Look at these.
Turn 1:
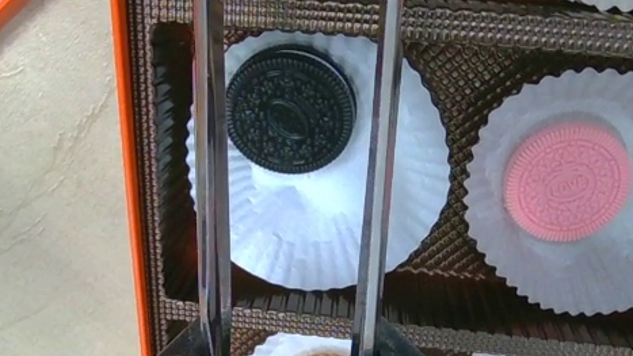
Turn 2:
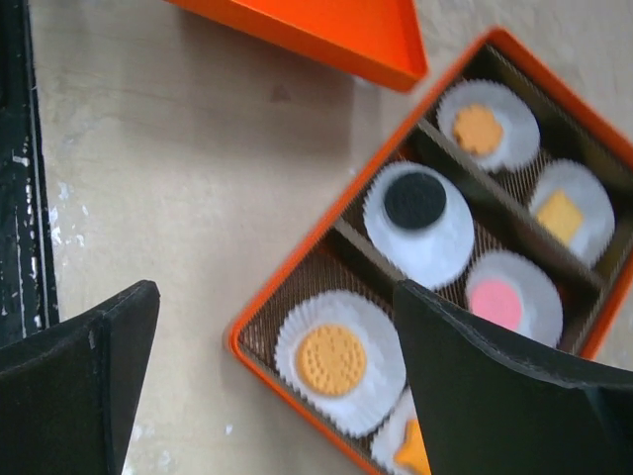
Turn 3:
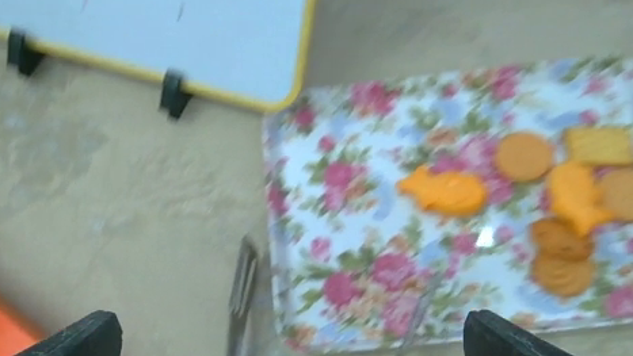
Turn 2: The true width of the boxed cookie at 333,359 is 2 in.
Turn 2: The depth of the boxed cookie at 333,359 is 11 in.
